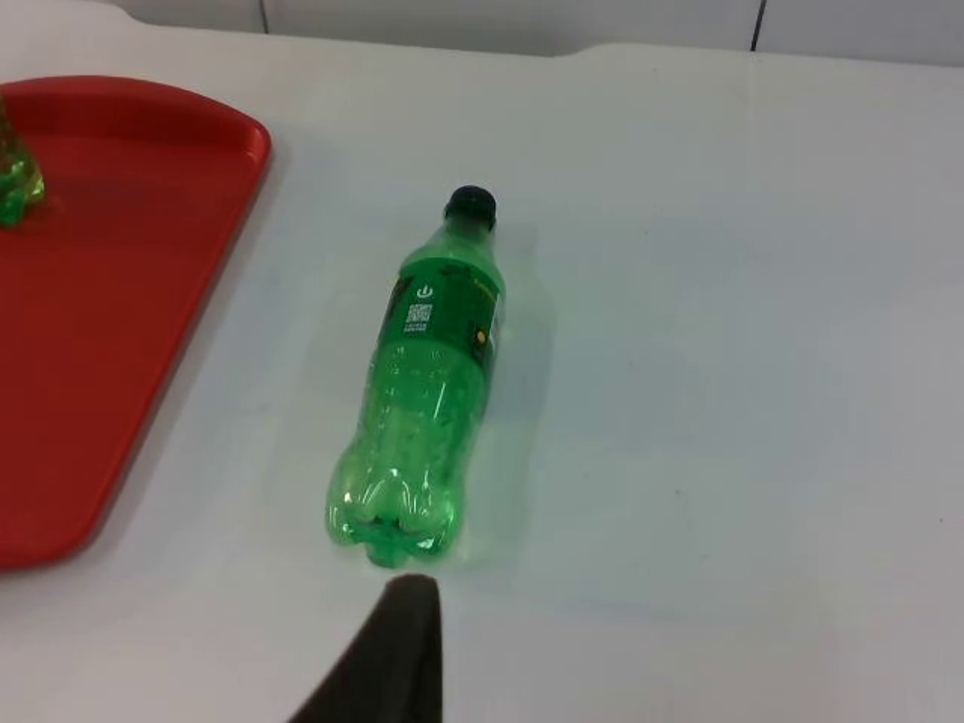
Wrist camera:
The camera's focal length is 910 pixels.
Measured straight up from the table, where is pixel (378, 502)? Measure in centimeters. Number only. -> 4.3
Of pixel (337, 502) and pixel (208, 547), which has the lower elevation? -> pixel (208, 547)
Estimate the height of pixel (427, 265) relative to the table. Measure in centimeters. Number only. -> 6.2
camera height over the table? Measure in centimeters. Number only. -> 38.8
